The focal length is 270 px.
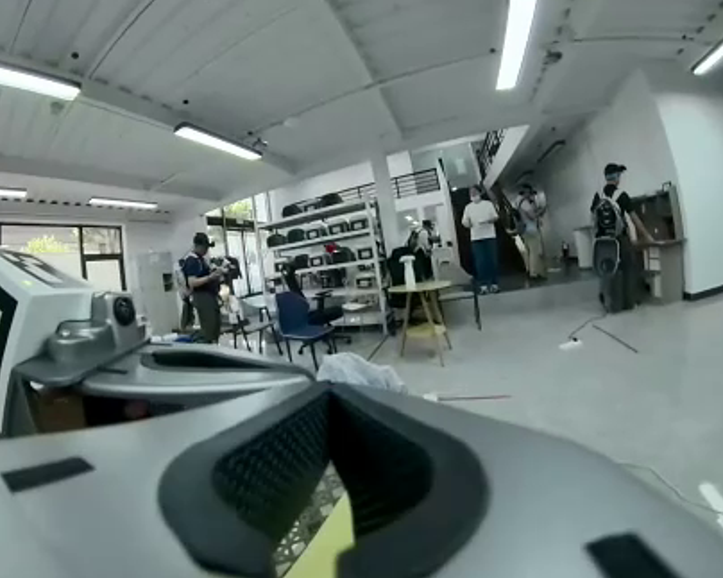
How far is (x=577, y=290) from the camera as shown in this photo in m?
3.18

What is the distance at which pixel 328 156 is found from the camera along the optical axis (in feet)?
13.14

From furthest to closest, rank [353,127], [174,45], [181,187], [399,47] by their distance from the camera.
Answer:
1. [181,187]
2. [353,127]
3. [399,47]
4. [174,45]

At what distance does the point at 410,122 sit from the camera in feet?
10.82

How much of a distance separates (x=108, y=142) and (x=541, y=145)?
6855 mm

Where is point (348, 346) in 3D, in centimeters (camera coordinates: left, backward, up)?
(15.7, -323.8, -69.2)

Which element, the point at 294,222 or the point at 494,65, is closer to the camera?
the point at 494,65

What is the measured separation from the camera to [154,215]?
4.32 metres

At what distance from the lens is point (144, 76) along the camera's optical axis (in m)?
1.36

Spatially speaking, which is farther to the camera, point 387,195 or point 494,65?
point 387,195

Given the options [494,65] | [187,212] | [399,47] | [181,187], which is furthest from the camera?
[187,212]

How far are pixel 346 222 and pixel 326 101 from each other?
64.93 inches

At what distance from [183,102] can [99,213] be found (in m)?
3.48

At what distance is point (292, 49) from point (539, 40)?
91.92 inches

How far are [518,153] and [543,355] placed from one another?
12.835ft

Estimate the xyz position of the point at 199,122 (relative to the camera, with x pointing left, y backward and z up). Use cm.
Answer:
(176.8, -230.5, 180.6)

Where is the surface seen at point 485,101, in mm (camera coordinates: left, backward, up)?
(-1680, -2870, 2380)

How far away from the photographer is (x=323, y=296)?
3.24 meters

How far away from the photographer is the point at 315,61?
1.85 meters

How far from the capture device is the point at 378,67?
6.742ft

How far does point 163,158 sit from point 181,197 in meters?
1.34

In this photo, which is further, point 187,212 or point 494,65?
point 187,212

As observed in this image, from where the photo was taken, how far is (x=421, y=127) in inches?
136.02
